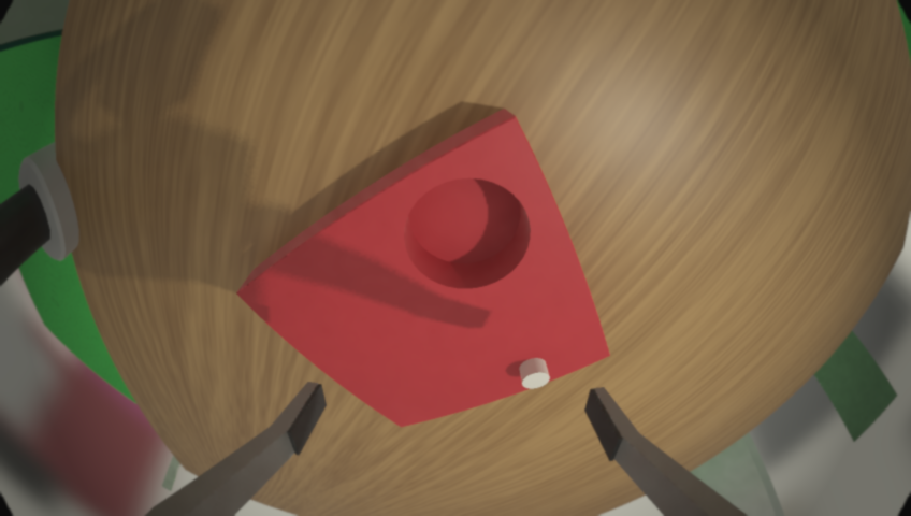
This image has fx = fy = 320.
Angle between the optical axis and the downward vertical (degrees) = 33
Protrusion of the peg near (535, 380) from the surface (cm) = 1
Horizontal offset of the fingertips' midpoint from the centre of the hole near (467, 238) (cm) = 4
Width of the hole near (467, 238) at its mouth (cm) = 4
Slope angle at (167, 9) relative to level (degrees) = 0
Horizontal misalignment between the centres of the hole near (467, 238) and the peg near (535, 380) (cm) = 8
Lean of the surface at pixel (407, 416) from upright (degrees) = 90
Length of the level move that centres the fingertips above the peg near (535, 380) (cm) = 6
